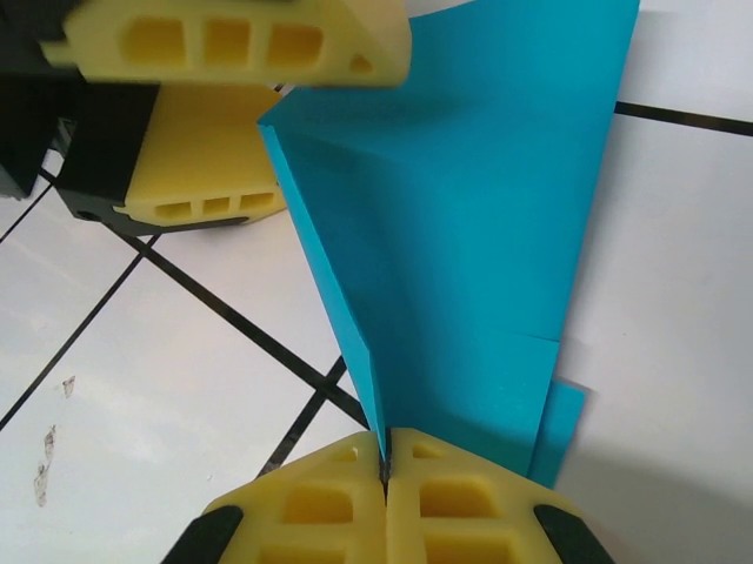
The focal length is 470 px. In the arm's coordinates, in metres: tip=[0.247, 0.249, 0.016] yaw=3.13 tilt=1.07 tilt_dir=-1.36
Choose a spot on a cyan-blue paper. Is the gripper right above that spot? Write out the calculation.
Cyan-blue paper: at (438, 190)
Going straight down, the gripper lands at: (400, 465)
Error right in the image ≈ 0.018 m
Error up in the image ≈ 0.057 m
Image right, in the arm's axes = (cos(yaw), sin(yaw)) = (cos(3.13), sin(3.13)) = (-1.000, 0.012)
Image up, in the arm's axes = (-sin(yaw), cos(yaw)) = (-0.012, -1.000)
Move = error right × image right + error up × image up = 0.018 × (-1.000, 0.012) + 0.057 × (-0.012, -1.000) = (-0.019, -0.057) m
Target = tip + move = (0.247, 0.249) + (-0.019, -0.057) = (0.228, 0.192) m
Length of the move = √((-0.019)² + (-0.057)²) = 0.060 m
Lined up (within 0.02 m)? 0.060 ≥ 0.02, so no
